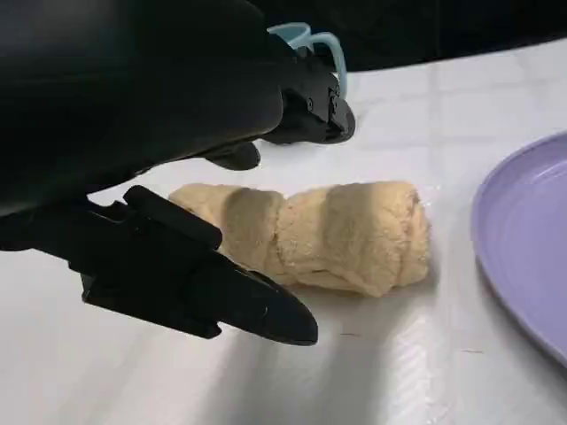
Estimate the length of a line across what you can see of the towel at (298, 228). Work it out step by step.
Physical span ≈ 5.4 cm
Edges: (298, 192), (300, 285)
Apparent span = √((300 − 298)² + (285 − 192)²) = 93 px
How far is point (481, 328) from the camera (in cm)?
17.1
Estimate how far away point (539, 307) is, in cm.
16.2
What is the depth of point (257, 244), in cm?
19.4
